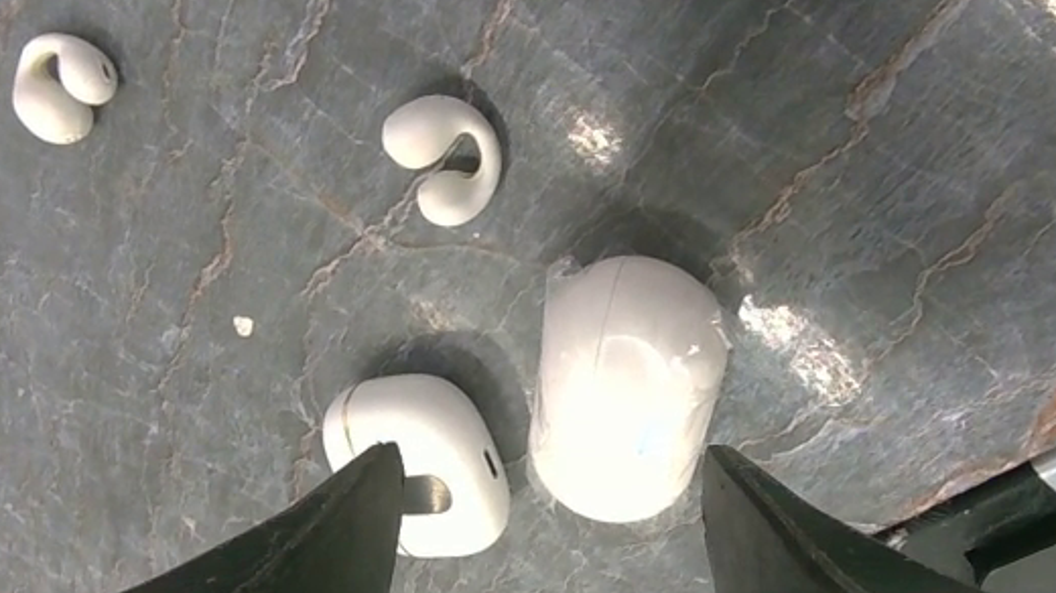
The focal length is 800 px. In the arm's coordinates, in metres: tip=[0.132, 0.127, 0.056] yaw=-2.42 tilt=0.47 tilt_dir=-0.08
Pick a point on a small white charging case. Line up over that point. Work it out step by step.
Small white charging case: at (455, 488)
Going straight down, the gripper lands at: (588, 395)
Error right in the picture ≈ -0.034 m
Error up in the picture ≈ -0.038 m
Picture right, in the arm's axes = (cos(yaw), sin(yaw)) = (cos(-2.42), sin(-2.42)) = (-0.751, -0.661)
Picture up, in the arm's axes = (-sin(yaw), cos(yaw)) = (0.661, -0.751)
Move = error right * picture right + error up * picture up = -0.034 * (-0.751, -0.661) + (-0.038) * (0.661, -0.751) = (0.000, 0.051) m
Target = tip + move = (0.132, 0.127) + (0.000, 0.051) = (0.132, 0.178) m
Length of the move = sqrt(0.000^2 + 0.051^2) = 0.051 m
Lined up before moving (within 0.02 m)? 0.051 >= 0.02, so no
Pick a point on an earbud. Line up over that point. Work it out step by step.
Earbud: at (429, 124)
Going straight down, the gripper lands at: (588, 395)
Error right in the picture ≈ -0.040 m
Error up in the picture ≈ 0.050 m
Picture right, in the arm's axes = (cos(yaw), sin(yaw)) = (cos(-2.42), sin(-2.42)) = (-0.751, -0.661)
Picture up, in the arm's axes = (-sin(yaw), cos(yaw)) = (0.661, -0.751)
Move = error right * picture right + error up * picture up = -0.040 * (-0.751, -0.661) + 0.050 * (0.661, -0.751) = (0.063, -0.011) m
Target = tip + move = (0.132, 0.127) + (0.063, -0.011) = (0.195, 0.116) m
Length of the move = sqrt(0.063^2 + (-0.011)^2) = 0.064 m
Lined up before moving (within 0.02 m)? 0.064 >= 0.02, so no
